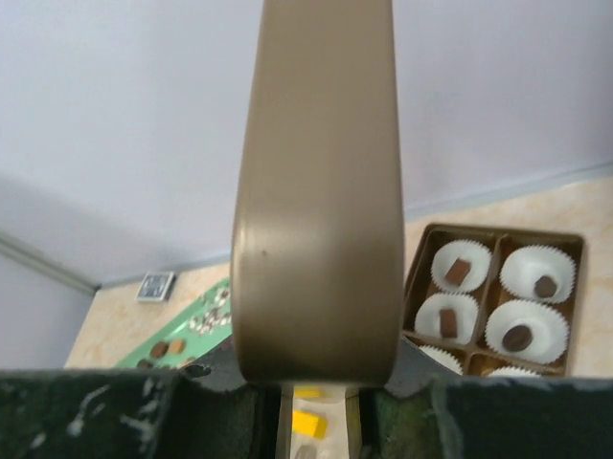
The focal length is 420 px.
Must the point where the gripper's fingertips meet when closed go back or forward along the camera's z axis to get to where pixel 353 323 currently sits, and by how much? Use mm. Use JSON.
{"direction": "back", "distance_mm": 83}

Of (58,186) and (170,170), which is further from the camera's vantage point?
(58,186)

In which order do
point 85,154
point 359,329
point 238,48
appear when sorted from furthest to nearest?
point 85,154, point 238,48, point 359,329

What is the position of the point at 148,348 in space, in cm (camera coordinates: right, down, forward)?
(-29.7, 22.6, 80.0)

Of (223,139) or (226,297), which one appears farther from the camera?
(226,297)

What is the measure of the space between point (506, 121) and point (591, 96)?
0.322ft

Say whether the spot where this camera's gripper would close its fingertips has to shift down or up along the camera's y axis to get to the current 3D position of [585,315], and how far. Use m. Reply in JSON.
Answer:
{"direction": "down", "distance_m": 0.078}

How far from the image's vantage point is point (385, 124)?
74 mm

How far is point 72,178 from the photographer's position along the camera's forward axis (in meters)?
0.738

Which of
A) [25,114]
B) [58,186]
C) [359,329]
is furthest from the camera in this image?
[58,186]

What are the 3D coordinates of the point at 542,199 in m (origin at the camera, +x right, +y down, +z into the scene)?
(0.334, -0.043, 0.563)

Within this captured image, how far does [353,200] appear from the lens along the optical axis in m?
0.068

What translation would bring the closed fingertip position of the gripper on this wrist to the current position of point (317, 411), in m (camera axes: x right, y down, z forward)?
(0.010, 0.228, 0.416)

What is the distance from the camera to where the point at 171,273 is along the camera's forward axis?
2.920ft

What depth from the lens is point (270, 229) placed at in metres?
0.067

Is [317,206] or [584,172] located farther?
[584,172]

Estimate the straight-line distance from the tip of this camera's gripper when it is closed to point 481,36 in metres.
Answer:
0.413

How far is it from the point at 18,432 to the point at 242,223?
1.62 inches

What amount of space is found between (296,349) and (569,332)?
0.482 meters

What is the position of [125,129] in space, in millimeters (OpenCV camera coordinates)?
(-265, -147, 626)

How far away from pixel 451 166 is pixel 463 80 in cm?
14.3

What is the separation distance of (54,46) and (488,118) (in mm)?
549

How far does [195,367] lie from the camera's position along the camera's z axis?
7.6cm

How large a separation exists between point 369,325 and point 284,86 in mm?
47

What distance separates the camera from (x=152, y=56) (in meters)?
0.519

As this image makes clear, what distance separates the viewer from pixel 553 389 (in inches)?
1.27

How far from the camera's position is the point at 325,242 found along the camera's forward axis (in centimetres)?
6.6
